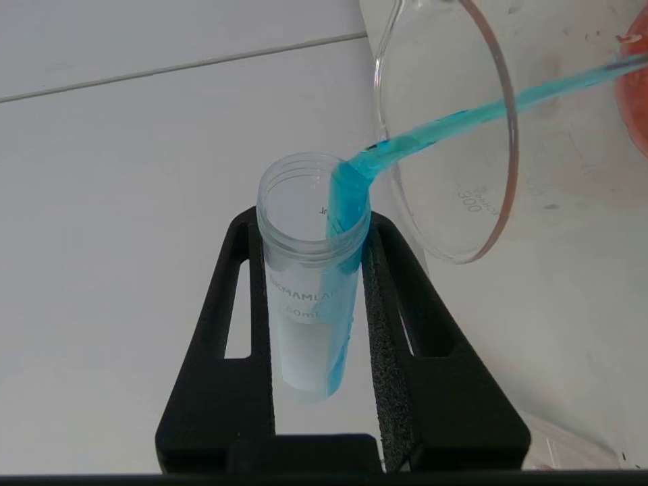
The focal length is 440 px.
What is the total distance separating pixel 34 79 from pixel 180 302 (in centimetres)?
25.7

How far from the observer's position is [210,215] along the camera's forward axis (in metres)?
0.40

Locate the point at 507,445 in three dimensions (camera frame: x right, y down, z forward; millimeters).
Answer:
(27, 30, 67)

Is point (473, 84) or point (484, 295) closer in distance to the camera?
point (473, 84)

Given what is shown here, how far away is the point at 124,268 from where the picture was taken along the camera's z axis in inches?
14.85

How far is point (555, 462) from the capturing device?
0.27 meters

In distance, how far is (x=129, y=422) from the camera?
0.36 m

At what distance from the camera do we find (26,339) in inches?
14.20

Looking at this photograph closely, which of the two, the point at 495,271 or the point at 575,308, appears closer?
the point at 575,308

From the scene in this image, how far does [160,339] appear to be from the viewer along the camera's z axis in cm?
37.7

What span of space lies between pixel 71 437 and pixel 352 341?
261 mm

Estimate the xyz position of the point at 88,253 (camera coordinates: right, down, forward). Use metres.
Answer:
(-0.214, 0.010, 0.374)

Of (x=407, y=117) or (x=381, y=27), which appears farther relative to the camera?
(x=381, y=27)

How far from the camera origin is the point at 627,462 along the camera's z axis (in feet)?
0.83

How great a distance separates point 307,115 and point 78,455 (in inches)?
14.62

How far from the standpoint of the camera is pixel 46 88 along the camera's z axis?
0.39 m

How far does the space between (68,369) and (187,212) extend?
0.17 m
